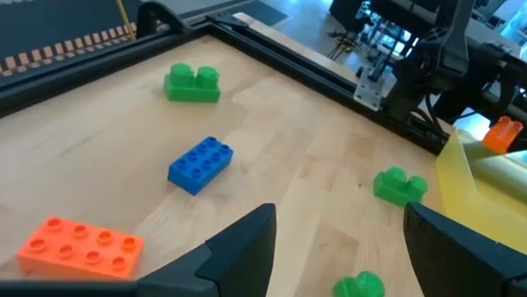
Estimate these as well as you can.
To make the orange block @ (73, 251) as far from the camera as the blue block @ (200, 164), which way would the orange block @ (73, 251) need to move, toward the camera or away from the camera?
away from the camera
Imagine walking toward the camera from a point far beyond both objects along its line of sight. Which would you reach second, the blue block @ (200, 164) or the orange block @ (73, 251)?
the orange block
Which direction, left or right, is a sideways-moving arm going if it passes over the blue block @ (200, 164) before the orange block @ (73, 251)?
left
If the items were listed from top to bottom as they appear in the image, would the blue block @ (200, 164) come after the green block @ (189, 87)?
yes
